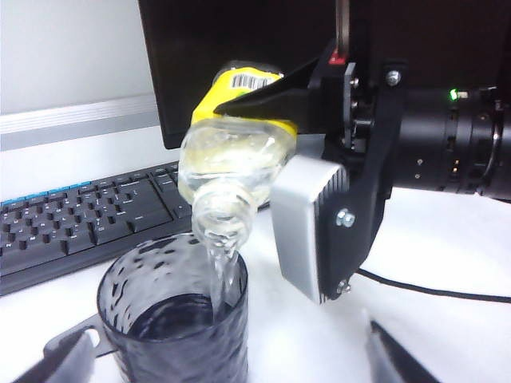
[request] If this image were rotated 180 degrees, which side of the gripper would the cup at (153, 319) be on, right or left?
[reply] Right
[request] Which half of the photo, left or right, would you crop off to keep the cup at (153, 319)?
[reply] Right
